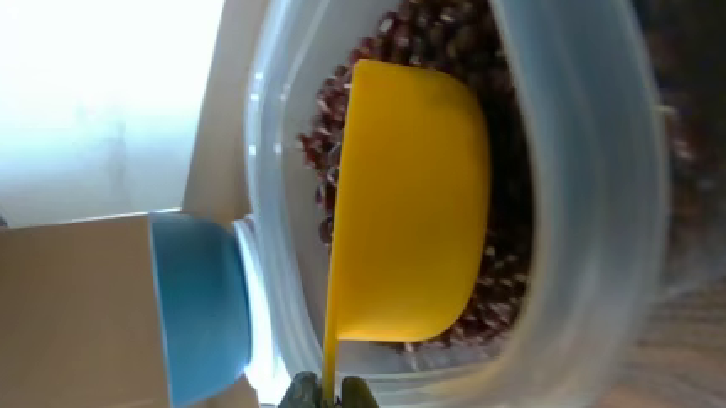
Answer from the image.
[request] For this image, is the surface at 691,14 less than 50 mm away from the camera? Reply YES or NO.
[reply] NO
[request] For this image, is the surface at 49,4 less than 230 mm away from the camera? Reply YES or NO.
[reply] NO
[request] For this image, is the surface at 108,241 less than 860 mm away from the camera? Reply YES or NO.
[reply] NO
[request] For this image, is the surface at 21,191 less than 500 mm away from the camera? Reply YES or NO.
[reply] NO
[request] For this image, is the surface at 192,144 less than 400 mm away from the camera? Reply YES or NO.
[reply] NO
[request] For this image, is the surface at 450,132 less than 50 mm away from the camera? Reply YES or NO.
[reply] NO
[request] Distance of the surface at 558,78 from the lens, in mm?
[reply] 66 mm
[request] Give an estimate of the distance between the surface at 558,78 and the surface at 21,191. Use mm.
[reply] 1136 mm
